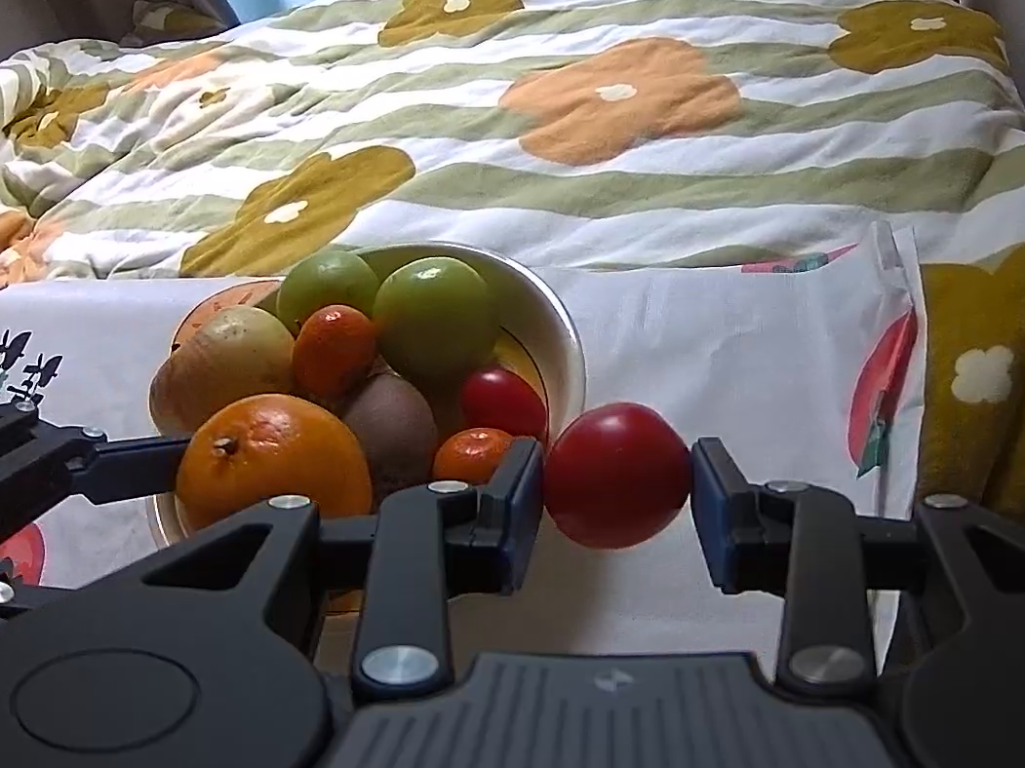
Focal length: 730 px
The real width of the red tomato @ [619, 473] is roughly 29 millimetres.
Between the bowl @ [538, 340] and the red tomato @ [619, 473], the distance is 181 millimetres.
